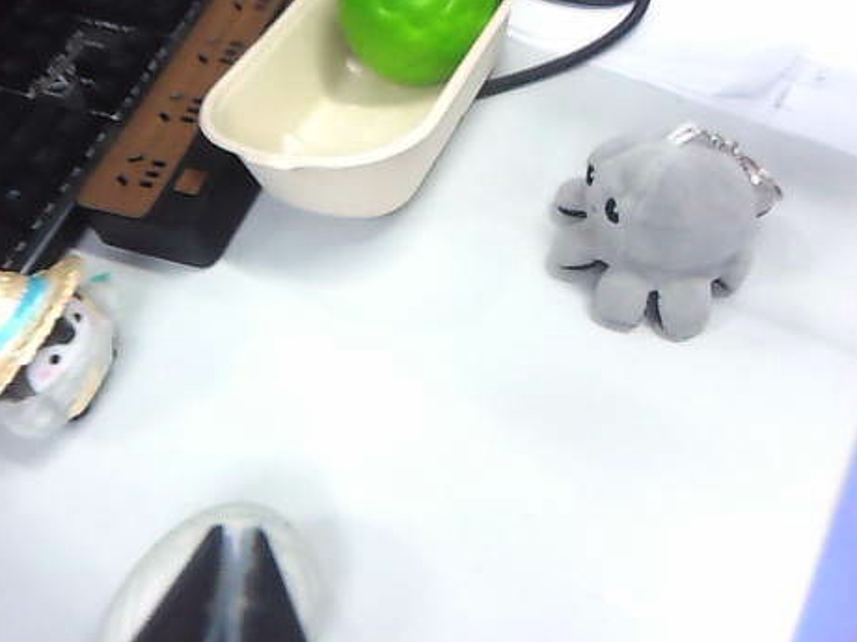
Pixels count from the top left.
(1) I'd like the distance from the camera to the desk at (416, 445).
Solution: 322 millimeters
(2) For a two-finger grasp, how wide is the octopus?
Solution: 73 millimeters
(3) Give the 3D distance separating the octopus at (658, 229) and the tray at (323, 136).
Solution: 176 millimeters
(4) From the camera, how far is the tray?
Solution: 430 millimeters
